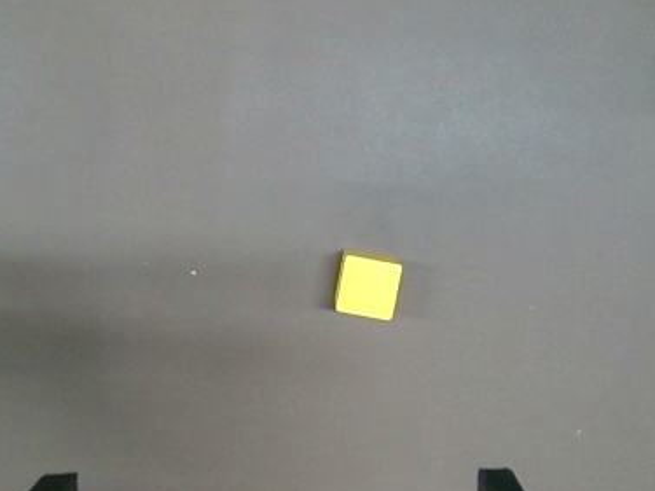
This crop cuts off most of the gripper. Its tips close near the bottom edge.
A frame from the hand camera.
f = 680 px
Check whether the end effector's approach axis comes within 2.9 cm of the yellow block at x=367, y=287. No.
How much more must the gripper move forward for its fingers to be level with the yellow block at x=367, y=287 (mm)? 410
